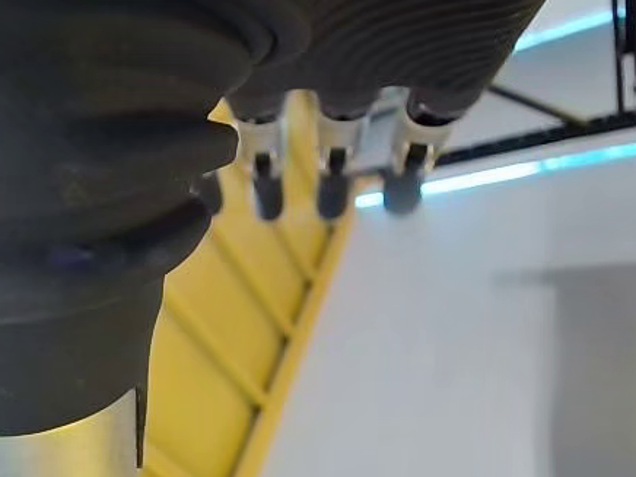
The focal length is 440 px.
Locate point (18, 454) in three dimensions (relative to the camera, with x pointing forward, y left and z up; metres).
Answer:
(0.073, 0.053, -0.039)

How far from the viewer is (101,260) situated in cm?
6.2

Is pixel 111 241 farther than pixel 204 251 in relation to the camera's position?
No

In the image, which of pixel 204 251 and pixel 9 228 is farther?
pixel 204 251

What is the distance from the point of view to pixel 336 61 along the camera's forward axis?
82mm

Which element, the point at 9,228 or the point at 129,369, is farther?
the point at 129,369

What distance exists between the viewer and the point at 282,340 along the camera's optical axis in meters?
0.84

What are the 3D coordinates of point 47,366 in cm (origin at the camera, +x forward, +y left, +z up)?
(6.4, 4.2, -2.0)

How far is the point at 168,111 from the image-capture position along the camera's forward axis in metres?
0.07

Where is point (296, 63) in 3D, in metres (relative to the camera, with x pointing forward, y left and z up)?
(0.086, 0.004, 0.033)

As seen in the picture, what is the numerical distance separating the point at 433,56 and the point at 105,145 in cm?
5.6

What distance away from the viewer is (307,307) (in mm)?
915

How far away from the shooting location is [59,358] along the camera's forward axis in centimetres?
6.4

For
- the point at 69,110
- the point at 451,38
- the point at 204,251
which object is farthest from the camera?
the point at 204,251

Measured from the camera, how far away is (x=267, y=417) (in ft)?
2.44

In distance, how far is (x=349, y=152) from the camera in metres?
0.14

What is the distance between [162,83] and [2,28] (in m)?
0.02

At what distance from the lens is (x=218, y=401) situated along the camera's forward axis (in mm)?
682

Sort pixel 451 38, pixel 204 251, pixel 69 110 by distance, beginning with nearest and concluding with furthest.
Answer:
1. pixel 69 110
2. pixel 451 38
3. pixel 204 251

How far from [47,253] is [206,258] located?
2.207 ft

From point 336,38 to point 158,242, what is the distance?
45 mm
